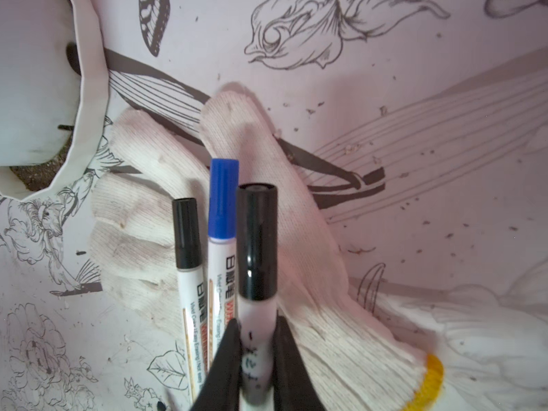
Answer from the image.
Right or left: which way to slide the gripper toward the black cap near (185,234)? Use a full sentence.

Compared with the jaws, the black cap near (185,234) is off to the left.

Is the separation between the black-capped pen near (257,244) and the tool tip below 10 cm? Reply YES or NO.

YES

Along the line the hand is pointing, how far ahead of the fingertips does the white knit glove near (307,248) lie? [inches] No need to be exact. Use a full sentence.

Along the gripper's pointing direction, the white knit glove near (307,248) lies ahead of the fingertips by 1 in.

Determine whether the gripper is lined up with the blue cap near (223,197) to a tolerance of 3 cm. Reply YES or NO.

NO

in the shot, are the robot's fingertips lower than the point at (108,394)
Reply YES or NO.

NO.

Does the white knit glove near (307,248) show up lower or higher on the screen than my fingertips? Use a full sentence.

In the 2D image, the white knit glove near (307,248) appears higher than the fingertips.

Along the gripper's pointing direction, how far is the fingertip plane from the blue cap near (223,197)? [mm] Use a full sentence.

The forward distance from the fingertips along the gripper's pointing direction to the blue cap near (223,197) is 32 mm.

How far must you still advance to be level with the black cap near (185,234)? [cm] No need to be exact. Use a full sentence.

Ignoring sideways offset, the black cap near (185,234) is ahead of the fingertips along the gripper's pointing direction by 4 cm.

